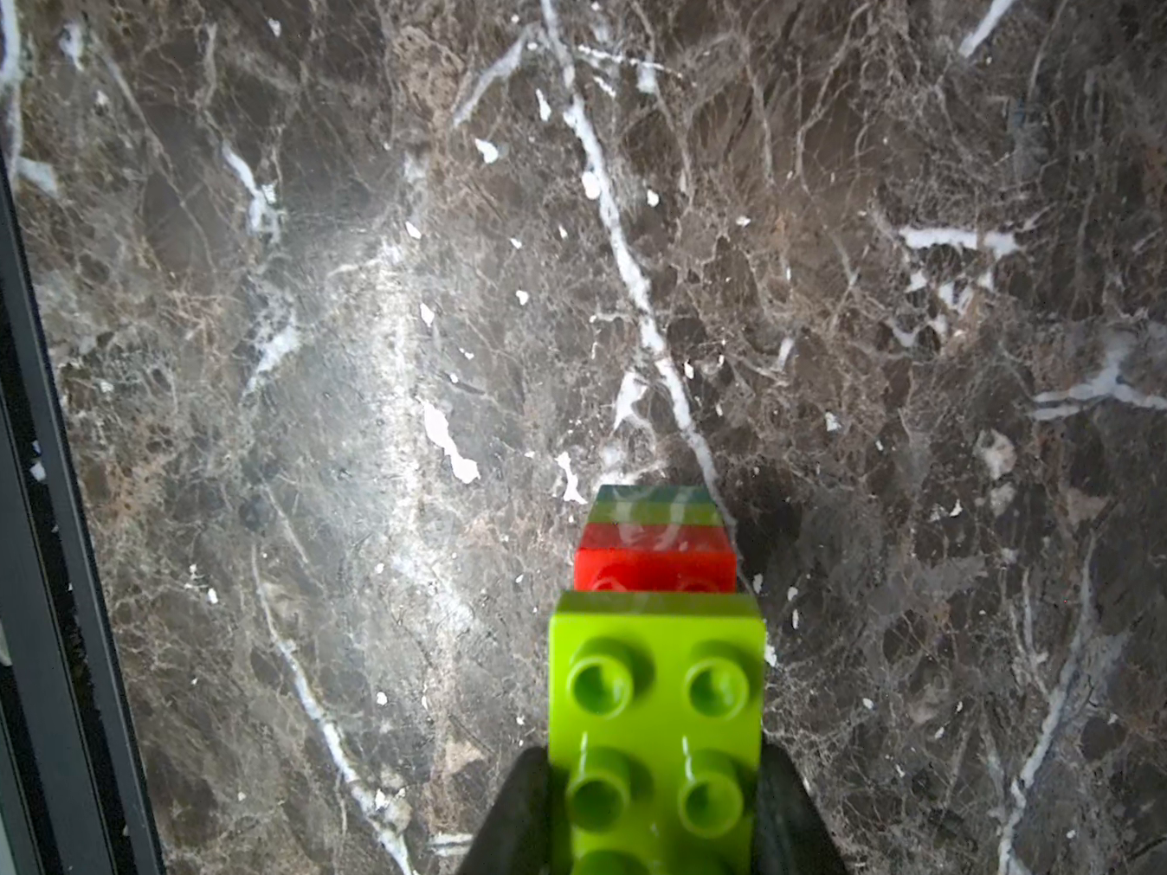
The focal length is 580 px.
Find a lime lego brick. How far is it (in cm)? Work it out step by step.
Pixel: (656, 658)
Opposite edges: (551, 766), (757, 767)
Span in pixels = √((757 - 551)² + (767 - 766)²) = 206 px
Real span ≈ 3.0 cm
Depth = focal length × real span / span in pixels = 580 × 3.0 / 206 = 8.4 cm
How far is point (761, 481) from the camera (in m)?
0.198
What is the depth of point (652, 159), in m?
0.182
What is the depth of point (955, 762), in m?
0.213
